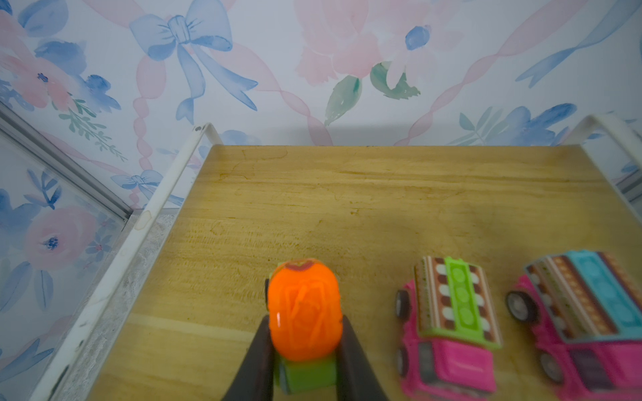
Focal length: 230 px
How distant is the point at (417, 165) from the point at (449, 282)? [millimeters] Just the number. 100
How distant is the point at (347, 335) from the point at (118, 224)? [millimeters] Just the number. 801
How distant is the point at (46, 333) from the point at (386, 291)? [millimeters] Just the number. 741
please estimate depth for the point at (347, 335)
[millimeters] Just the number. 78
Let me know the depth of the point at (449, 282). [millimeters] Just the number. 92
